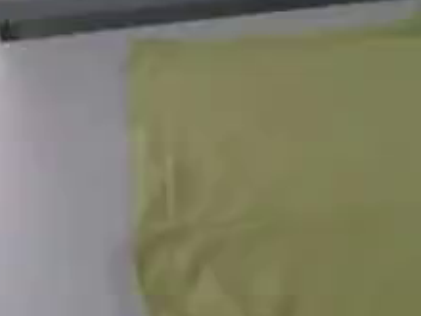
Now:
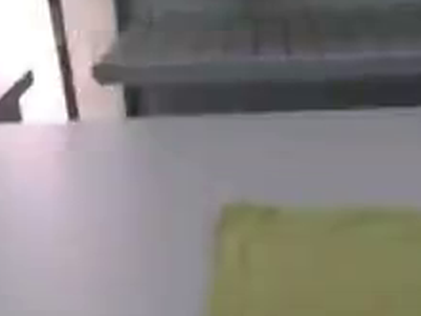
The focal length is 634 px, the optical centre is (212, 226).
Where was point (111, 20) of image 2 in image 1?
out of view
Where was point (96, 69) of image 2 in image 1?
out of view
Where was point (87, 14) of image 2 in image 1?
out of view
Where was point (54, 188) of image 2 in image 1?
out of view
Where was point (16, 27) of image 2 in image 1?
out of view
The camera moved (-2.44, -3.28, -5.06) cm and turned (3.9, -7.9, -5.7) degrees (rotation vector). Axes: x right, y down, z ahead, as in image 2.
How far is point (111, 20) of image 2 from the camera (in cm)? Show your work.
Match in image 1: out of view, so can't triangulate
Estimated depth ~ 145.5 cm
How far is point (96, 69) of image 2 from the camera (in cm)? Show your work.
Match in image 1: out of view, so can't triangulate
Estimated depth ~ 114.7 cm
